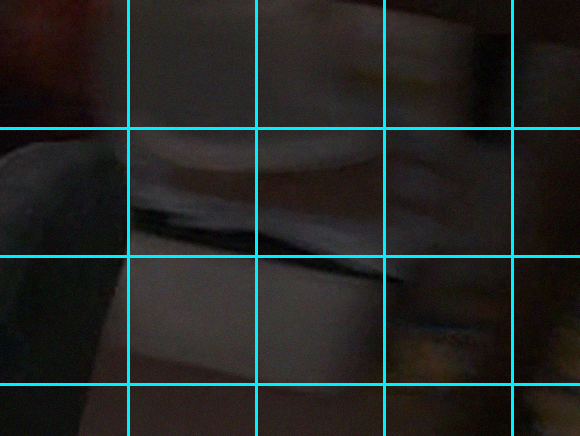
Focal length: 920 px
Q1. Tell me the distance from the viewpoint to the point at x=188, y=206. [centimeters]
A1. 96.8 centimeters

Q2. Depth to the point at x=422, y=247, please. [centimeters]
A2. 98.7 centimeters

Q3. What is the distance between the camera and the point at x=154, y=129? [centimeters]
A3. 100.9 centimeters

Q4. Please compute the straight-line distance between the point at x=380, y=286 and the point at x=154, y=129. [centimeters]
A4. 30.0 centimeters

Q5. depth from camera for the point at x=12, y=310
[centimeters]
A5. 7.1 centimeters

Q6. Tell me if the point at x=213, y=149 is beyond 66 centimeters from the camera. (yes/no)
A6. Yes

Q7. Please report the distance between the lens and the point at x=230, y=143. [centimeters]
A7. 100.4 centimeters

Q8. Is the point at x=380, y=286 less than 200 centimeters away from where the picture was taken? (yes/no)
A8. Yes

